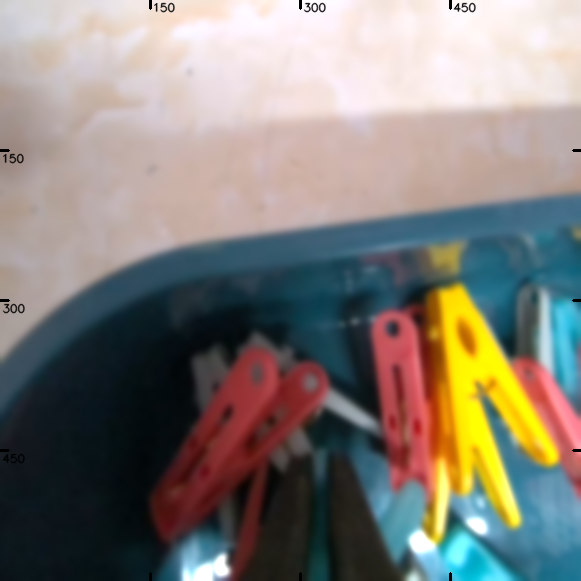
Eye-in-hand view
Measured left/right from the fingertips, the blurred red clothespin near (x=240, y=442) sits 2.0 centimetres left.
